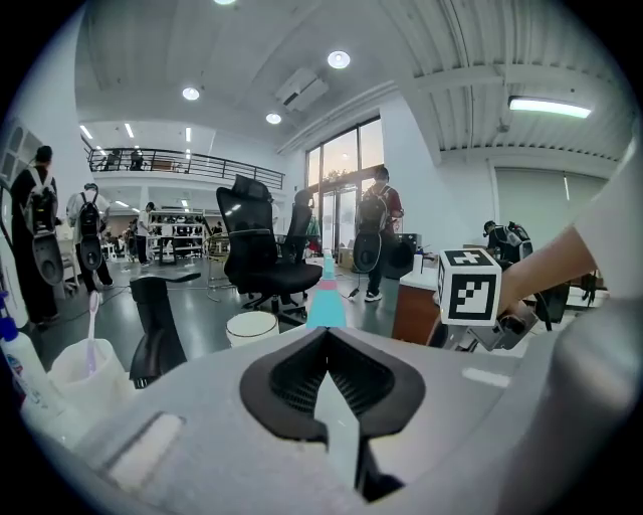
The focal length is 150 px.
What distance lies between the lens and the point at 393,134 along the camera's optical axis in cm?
291.9

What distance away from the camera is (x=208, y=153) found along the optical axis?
400.0 centimetres

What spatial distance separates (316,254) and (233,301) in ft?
12.660

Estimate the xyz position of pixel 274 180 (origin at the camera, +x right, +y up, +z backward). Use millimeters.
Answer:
(-1967, 2953, -5619)

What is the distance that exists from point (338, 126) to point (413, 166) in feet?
9.264

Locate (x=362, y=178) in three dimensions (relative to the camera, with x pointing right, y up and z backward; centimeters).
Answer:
(108.9, 213.0, -397.2)

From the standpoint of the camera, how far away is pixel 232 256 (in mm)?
835

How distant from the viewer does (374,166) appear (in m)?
3.678

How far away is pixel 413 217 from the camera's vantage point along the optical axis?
287.6 centimetres

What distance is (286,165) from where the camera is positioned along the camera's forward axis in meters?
5.734

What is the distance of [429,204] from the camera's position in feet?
8.646

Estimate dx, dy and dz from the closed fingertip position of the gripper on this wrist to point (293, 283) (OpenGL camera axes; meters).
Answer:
(-0.158, -0.095, -0.640)

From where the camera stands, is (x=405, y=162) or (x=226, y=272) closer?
(x=226, y=272)

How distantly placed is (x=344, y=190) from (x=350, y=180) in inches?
14.50

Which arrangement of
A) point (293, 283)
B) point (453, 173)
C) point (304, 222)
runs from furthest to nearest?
1. point (453, 173)
2. point (304, 222)
3. point (293, 283)

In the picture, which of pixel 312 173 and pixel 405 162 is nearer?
pixel 405 162

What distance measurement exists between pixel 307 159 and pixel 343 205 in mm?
2738

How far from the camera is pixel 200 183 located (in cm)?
376.0

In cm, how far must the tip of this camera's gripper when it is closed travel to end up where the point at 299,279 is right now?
72.9

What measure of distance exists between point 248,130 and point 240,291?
21.014 ft

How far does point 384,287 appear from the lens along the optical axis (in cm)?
217.7

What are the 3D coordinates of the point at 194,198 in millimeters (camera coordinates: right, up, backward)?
(-4413, 1885, -4096)

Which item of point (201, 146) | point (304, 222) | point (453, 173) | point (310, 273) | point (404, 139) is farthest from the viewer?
point (201, 146)

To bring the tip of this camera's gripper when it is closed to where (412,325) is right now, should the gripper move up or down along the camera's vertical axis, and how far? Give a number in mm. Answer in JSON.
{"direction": "down", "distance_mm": 368}

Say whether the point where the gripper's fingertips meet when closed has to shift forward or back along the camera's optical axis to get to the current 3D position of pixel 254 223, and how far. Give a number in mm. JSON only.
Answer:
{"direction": "forward", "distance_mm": 953}

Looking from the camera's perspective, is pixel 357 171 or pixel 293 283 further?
pixel 357 171

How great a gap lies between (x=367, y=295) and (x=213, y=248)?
6.817 feet
